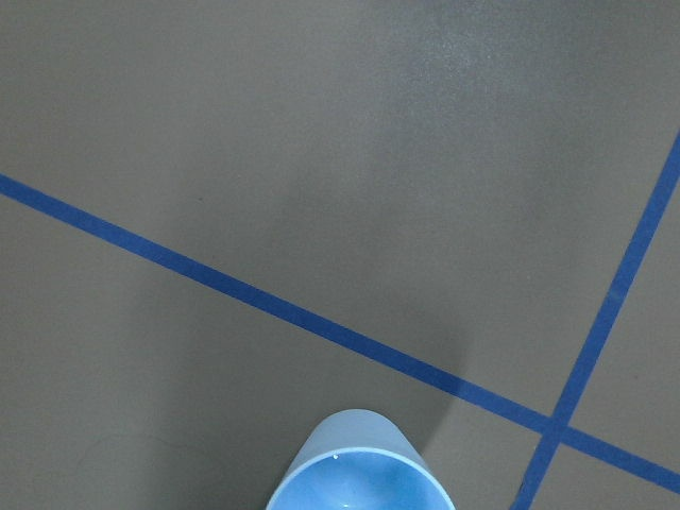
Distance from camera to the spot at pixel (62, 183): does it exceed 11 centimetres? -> Yes.
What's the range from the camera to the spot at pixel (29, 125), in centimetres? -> Around 26.6 centimetres.
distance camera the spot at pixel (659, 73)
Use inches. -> Around 10.1 inches.
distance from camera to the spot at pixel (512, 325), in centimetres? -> Around 26.2 centimetres.
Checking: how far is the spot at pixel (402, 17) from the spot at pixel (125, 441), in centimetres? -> Around 27.4 centimetres.
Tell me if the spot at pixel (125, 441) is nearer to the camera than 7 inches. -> No.
